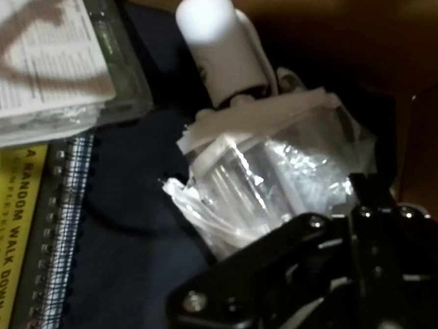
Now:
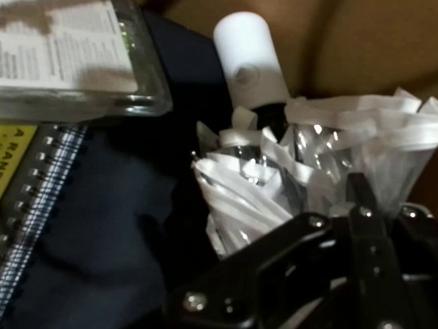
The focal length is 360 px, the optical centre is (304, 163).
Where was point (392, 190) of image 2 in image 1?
moved
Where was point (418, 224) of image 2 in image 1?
on the gripper
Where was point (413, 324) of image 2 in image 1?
on the gripper
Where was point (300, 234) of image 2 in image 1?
on the gripper
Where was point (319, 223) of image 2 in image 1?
on the gripper
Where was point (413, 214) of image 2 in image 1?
on the gripper
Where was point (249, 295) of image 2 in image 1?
on the gripper
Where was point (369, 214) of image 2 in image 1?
on the gripper
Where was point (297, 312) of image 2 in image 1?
on the gripper
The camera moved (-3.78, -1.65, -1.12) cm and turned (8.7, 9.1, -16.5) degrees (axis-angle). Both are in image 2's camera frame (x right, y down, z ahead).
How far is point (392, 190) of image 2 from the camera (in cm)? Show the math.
Match in image 1: it moved, so can't triangulate
Depth ~ 14.9 cm
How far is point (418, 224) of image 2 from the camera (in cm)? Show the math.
Match in image 1: it moves with the camera, so can't triangulate
Depth ~ 12.2 cm
